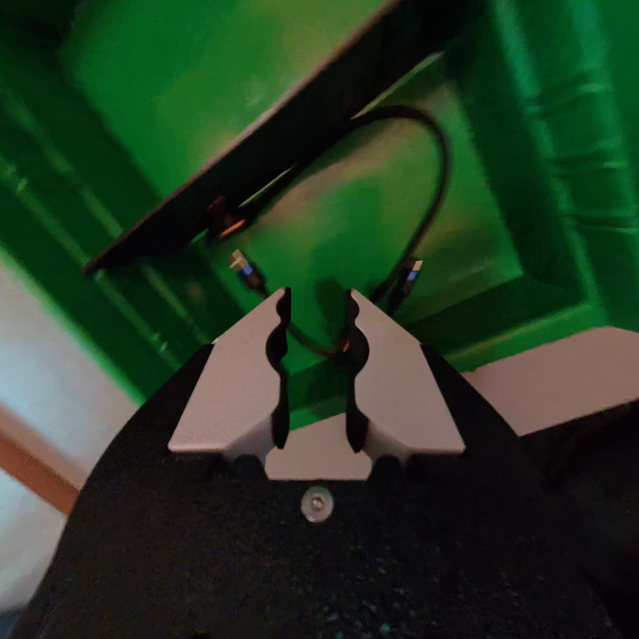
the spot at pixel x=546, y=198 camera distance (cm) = 11.8
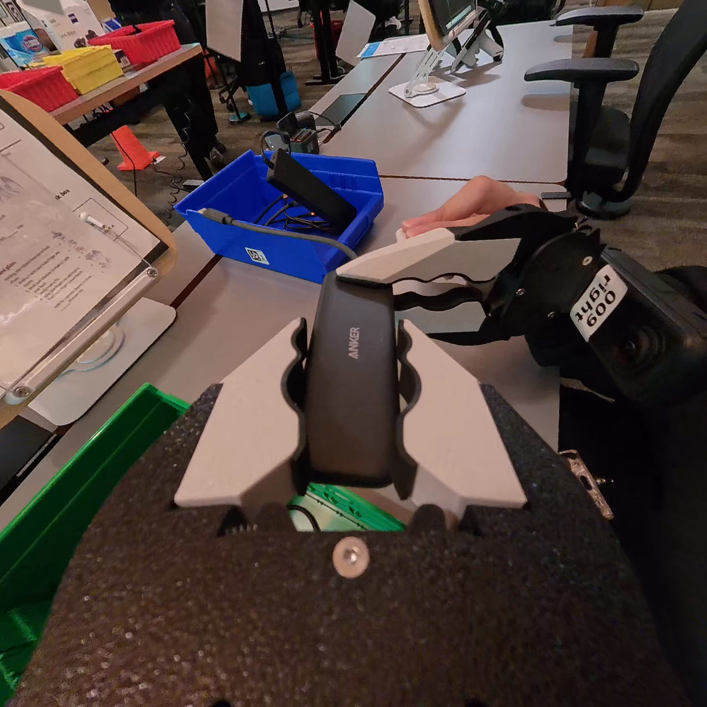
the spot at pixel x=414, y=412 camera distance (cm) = 8.4
